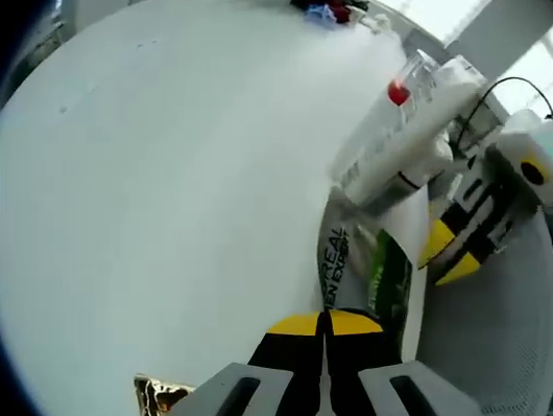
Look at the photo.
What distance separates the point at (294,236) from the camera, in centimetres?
20.1 cm

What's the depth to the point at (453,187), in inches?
6.0 in

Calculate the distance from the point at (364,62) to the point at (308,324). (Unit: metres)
0.618 m

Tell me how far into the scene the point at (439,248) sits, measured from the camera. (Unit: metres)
0.154 m

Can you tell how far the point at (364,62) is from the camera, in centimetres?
46.4 cm

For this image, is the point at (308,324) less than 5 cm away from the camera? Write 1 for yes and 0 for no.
0

